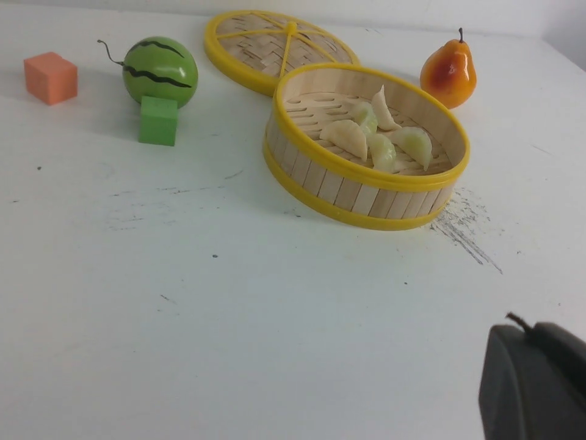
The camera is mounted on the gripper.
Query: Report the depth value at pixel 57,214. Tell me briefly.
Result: Its depth is about 0.473 metres.
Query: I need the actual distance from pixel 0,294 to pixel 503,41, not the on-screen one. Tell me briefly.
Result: They're about 1.023 metres apart.
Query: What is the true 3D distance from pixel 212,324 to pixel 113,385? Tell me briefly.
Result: I get 0.085 metres.
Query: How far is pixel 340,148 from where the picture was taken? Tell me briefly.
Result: Its depth is about 0.600 metres.
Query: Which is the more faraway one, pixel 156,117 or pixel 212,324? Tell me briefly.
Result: Farther: pixel 156,117
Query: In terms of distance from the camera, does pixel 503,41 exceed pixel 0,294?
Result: yes
